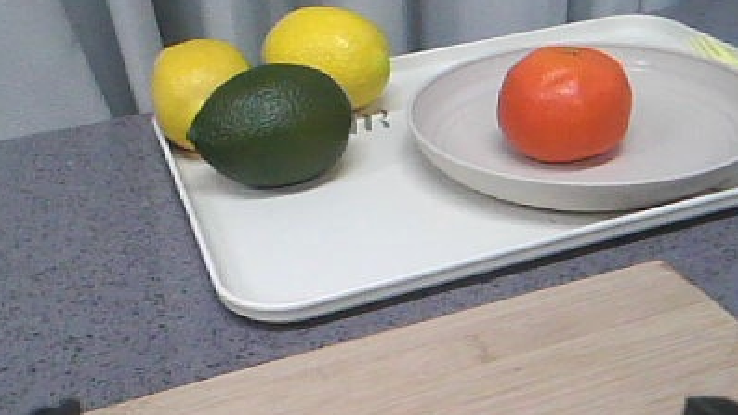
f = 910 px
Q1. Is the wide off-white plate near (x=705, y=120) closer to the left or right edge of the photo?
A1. Right

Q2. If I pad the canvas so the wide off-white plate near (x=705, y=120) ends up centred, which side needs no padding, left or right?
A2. Left

